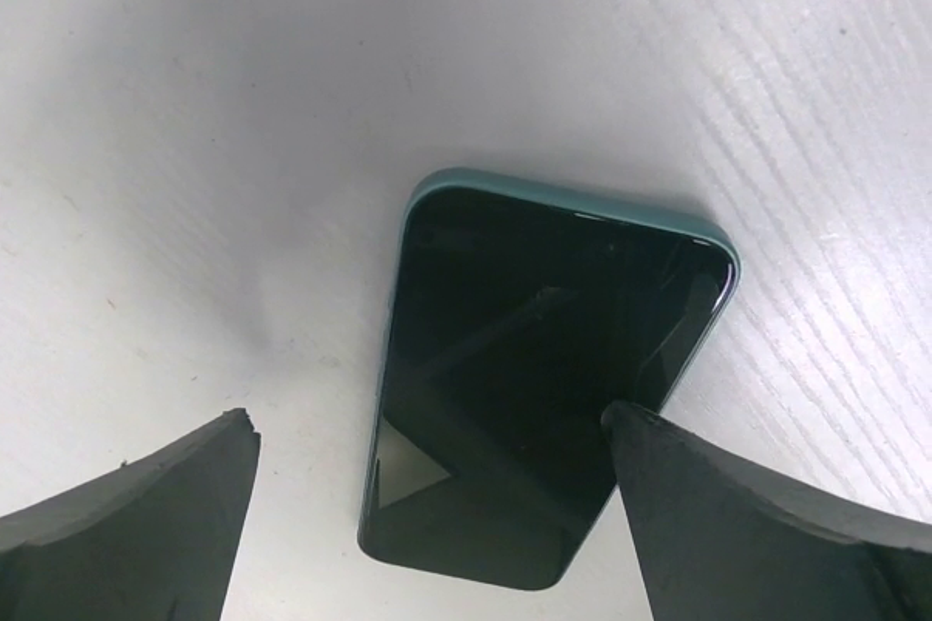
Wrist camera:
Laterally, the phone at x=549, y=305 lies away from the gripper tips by 1 inch to the right.
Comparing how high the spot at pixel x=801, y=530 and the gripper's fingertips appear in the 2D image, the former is lower.
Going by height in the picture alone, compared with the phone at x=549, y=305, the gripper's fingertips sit lower.
